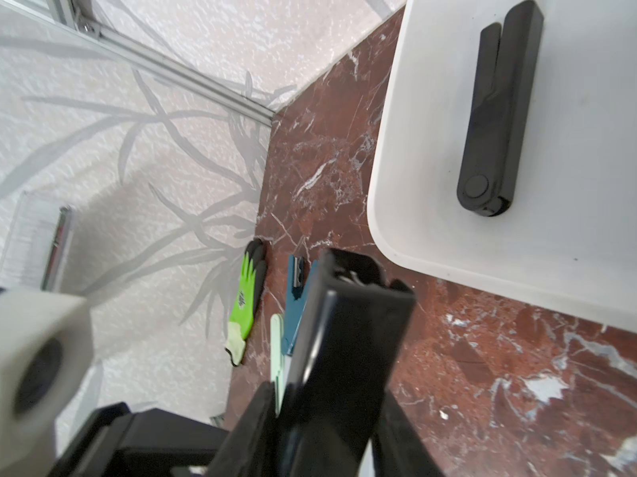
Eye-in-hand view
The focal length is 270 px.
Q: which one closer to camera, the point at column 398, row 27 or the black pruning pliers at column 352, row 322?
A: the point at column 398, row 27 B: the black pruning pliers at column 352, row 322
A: B: the black pruning pliers at column 352, row 322
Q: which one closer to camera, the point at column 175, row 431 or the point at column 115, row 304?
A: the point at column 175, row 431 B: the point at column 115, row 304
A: A: the point at column 175, row 431
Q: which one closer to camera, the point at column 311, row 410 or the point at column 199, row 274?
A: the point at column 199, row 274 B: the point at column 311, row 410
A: B: the point at column 311, row 410
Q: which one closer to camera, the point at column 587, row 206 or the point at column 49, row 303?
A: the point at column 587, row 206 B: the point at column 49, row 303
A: B: the point at column 49, row 303
